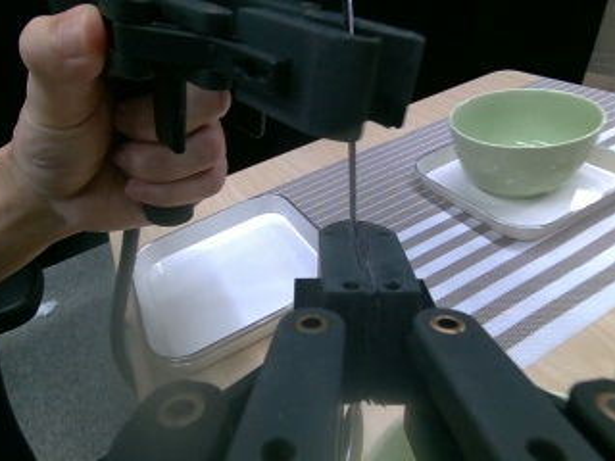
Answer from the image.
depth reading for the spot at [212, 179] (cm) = 19
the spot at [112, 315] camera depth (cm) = 34
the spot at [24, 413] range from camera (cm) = 109
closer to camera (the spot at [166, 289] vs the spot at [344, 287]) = spot at [344, 287]
